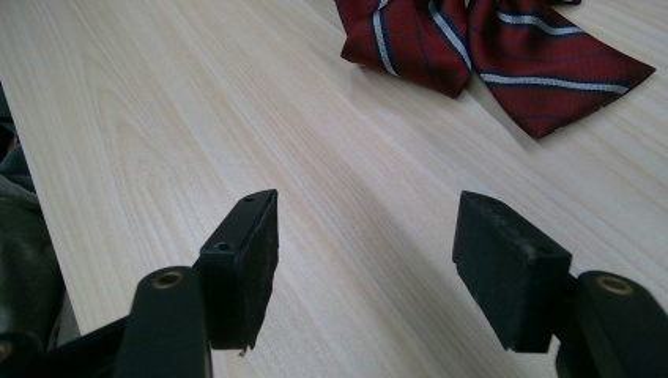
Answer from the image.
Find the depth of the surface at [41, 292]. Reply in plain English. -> 260 millimetres from the camera.
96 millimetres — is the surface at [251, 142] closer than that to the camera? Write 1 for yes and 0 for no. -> 0
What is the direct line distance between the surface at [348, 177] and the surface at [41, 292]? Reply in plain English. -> It's about 261 millimetres.
